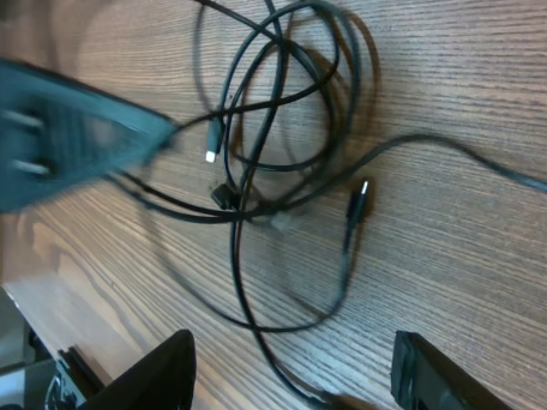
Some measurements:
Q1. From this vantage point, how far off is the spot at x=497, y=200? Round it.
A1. 7 inches

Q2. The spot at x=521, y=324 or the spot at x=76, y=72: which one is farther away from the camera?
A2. the spot at x=76, y=72

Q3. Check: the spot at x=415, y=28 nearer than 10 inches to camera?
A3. yes

